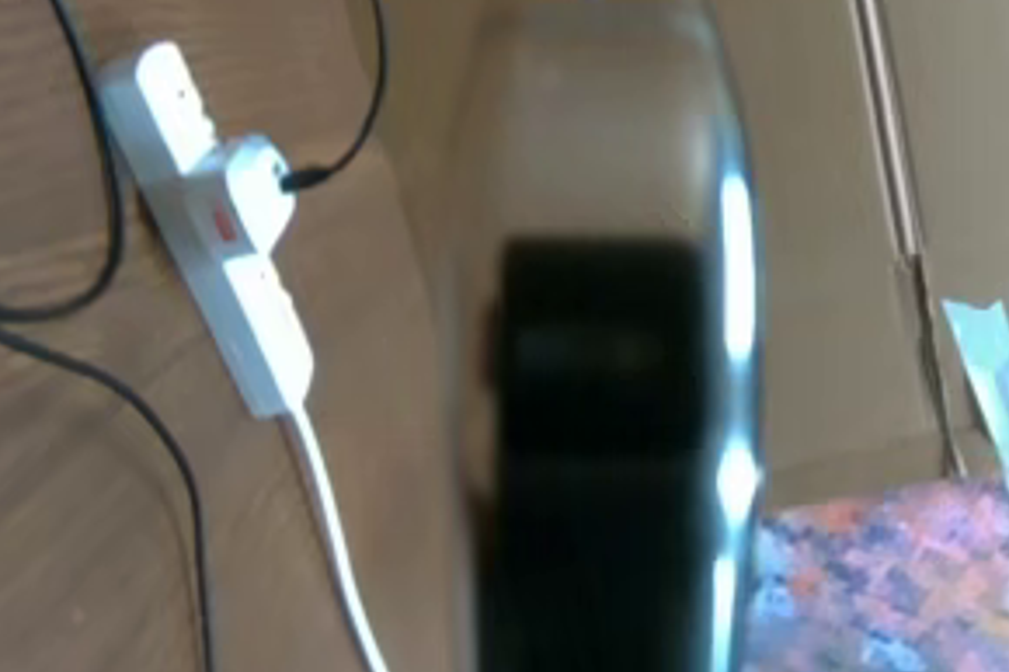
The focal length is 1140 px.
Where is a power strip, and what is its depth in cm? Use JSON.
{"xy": [224, 207], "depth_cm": 54.6}
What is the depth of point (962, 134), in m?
0.997
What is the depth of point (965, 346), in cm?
104.7
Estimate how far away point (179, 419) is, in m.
0.546
